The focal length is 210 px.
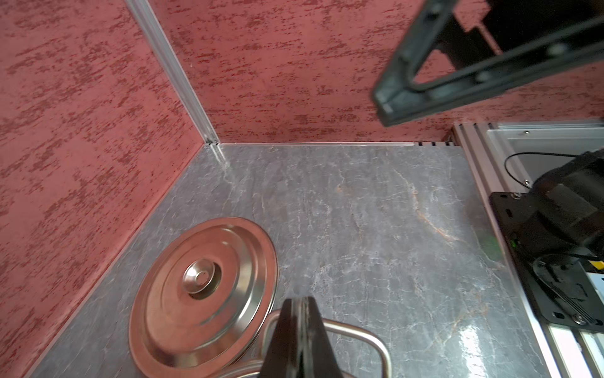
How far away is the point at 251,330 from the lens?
31.8cm

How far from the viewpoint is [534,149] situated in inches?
17.48

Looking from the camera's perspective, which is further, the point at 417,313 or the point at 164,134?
the point at 164,134

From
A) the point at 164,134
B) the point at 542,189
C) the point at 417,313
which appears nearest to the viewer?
the point at 542,189

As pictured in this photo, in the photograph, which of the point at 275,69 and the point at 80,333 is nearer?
the point at 80,333

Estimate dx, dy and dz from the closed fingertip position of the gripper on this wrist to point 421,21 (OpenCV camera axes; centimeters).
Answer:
(4.1, -10.3, -2.4)

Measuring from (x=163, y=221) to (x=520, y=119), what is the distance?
2.843ft

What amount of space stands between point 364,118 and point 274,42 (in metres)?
0.29

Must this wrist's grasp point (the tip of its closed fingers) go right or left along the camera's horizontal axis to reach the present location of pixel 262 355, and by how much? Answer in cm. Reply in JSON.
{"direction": "left", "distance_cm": 2.9}

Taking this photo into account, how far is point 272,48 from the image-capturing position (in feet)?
1.66

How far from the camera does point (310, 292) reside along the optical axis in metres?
0.34

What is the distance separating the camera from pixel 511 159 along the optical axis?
43.3cm

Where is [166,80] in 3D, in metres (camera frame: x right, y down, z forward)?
(-0.368, -0.275, 0.584)

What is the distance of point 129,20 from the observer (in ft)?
1.60

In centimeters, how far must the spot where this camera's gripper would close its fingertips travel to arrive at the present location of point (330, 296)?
26.7

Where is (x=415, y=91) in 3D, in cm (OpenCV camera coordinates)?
(4.3, -3.3, 7.8)

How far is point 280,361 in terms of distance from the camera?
6.2 cm

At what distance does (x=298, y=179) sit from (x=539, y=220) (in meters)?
0.40

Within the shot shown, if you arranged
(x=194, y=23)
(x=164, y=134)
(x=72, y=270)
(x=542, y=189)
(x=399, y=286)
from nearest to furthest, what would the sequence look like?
(x=542, y=189), (x=399, y=286), (x=72, y=270), (x=194, y=23), (x=164, y=134)

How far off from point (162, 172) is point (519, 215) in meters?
0.78

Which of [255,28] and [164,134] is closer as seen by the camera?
[255,28]

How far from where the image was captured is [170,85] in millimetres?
598

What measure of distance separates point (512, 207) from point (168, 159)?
0.78 meters

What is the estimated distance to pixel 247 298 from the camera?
34.5 centimetres

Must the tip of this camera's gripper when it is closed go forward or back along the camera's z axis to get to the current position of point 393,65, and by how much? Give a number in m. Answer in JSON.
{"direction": "back", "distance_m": 0.017}

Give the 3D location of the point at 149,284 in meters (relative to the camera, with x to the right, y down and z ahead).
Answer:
(-0.281, 0.170, 0.396)

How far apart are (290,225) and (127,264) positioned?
348 mm
